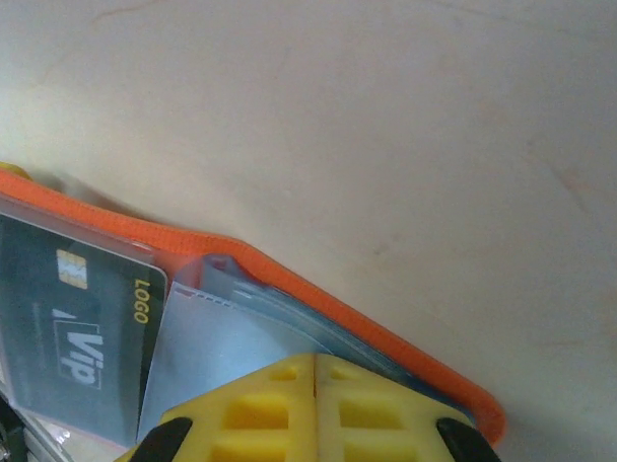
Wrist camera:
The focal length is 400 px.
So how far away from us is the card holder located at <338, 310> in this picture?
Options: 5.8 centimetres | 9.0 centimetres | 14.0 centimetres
9.0 centimetres

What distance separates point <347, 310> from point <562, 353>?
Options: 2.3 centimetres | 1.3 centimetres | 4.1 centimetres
4.1 centimetres

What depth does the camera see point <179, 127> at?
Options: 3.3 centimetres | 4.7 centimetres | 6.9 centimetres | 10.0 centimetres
10.0 centimetres

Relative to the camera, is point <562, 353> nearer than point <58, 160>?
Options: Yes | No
Yes

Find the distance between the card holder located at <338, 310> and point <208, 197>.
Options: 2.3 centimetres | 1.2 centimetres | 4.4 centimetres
4.4 centimetres

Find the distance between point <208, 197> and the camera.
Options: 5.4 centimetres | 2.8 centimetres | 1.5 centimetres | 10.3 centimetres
10.3 centimetres

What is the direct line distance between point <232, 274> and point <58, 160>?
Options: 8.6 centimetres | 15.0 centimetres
8.6 centimetres

